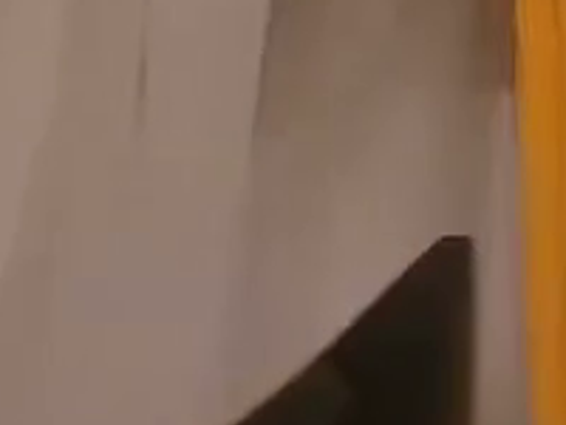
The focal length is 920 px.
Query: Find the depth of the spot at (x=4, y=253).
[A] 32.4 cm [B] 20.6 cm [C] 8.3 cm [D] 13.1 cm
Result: B
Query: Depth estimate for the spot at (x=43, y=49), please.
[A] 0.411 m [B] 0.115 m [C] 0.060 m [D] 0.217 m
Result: D
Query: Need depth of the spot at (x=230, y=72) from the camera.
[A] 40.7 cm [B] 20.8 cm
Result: B
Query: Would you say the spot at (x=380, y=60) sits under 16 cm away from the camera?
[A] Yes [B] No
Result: B
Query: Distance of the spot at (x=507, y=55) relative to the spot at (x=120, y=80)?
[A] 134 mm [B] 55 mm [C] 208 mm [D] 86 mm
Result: D
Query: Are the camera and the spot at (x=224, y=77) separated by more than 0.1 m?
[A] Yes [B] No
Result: A
